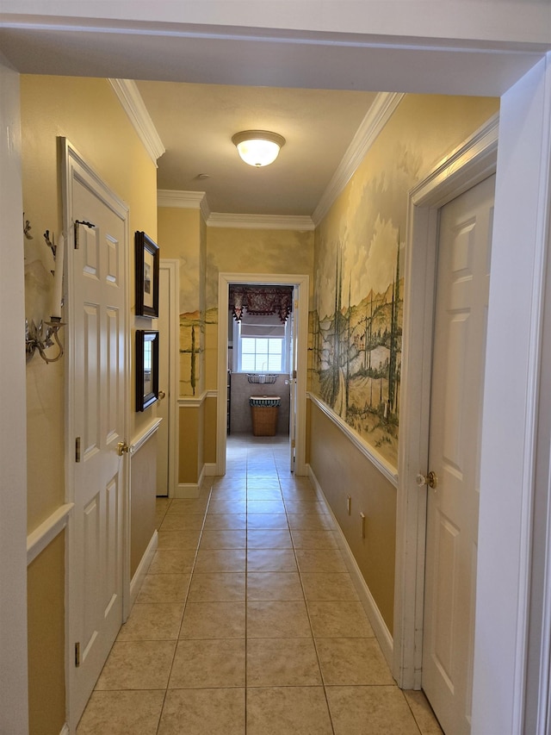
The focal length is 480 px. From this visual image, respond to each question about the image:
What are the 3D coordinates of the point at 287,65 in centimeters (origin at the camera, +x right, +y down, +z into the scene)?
(2, -57, 90)

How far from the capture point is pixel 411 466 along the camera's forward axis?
1958mm

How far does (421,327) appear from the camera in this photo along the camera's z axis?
1.93 meters

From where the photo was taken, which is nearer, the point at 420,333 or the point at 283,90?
the point at 420,333

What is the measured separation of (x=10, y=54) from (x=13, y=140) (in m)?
0.14

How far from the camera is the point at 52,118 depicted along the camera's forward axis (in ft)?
4.85

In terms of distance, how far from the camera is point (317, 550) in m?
3.34

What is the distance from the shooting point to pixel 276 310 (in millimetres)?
7191

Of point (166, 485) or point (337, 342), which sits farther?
point (166, 485)

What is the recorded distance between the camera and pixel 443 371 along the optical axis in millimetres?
1817

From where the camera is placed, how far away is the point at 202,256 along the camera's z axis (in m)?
4.59

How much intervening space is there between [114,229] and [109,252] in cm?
14

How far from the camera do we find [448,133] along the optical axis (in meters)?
1.63

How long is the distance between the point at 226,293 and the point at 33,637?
3.87 metres

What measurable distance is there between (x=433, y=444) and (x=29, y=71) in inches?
67.7

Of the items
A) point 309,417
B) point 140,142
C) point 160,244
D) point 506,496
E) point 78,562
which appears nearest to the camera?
point 506,496

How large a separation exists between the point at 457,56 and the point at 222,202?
3743 millimetres

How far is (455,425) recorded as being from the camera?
1.71 m

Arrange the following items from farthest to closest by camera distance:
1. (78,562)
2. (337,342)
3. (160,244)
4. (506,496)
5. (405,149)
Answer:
(160,244), (337,342), (405,149), (78,562), (506,496)

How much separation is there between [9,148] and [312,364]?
13.8 ft

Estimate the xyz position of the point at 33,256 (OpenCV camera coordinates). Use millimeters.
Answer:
(-683, -313, 1352)

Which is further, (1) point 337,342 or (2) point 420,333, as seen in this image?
(1) point 337,342

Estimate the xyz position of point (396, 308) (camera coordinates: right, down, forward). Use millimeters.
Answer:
(549, -266, 2176)
